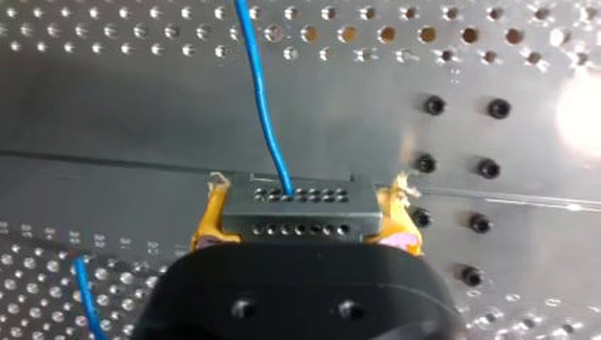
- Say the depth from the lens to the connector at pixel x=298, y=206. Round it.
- 0.11 meters
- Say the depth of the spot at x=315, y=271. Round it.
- 0.08 meters
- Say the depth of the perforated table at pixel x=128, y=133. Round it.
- 0.27 meters
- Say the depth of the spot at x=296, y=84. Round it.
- 0.24 meters
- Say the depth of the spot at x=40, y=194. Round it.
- 0.30 meters
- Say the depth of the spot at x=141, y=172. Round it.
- 0.27 meters
